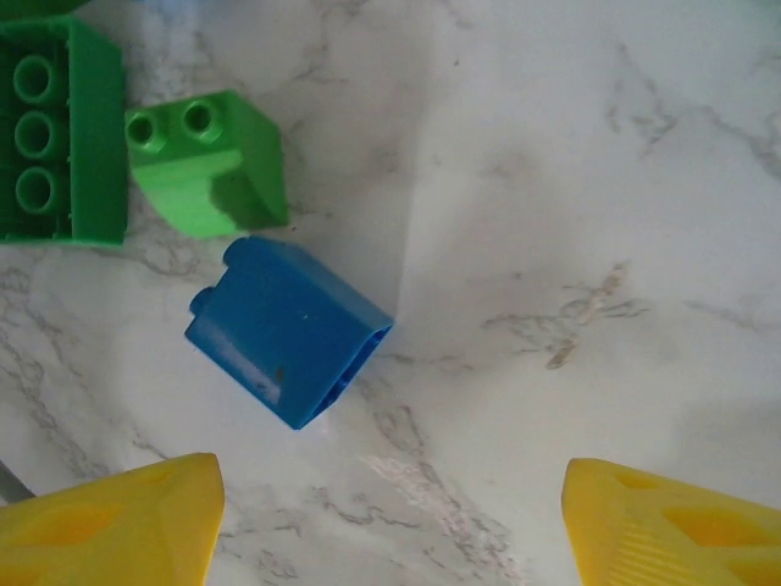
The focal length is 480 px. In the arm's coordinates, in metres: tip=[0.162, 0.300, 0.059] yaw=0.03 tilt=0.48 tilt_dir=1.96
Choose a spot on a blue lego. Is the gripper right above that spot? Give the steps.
Blue lego: at (289, 330)
Going straight down, the gripper lands at: (424, 422)
Error right in the image ≈ -0.028 m
Error up in the image ≈ 0.029 m
Image right, in the arm's axes = (cos(yaw), sin(yaw)) = (cos(0.03), sin(0.03)) = (1.000, 0.030)
Image up, in the arm's axes = (-sin(yaw), cos(yaw)) = (-0.030, 1.000)
Move = error right * image right + error up * image up = -0.028 * (1.000, 0.030) + 0.029 * (-0.030, 1.000) = (-0.029, 0.028) m
New position = tip + move = (0.162, 0.300) + (-0.029, 0.028) = (0.133, 0.328) m
Distance to move = sqrt((-0.029)^2 + 0.028^2) = 0.040 m
Lined up (within 0.02 m)? 0.040 >= 0.02, so no
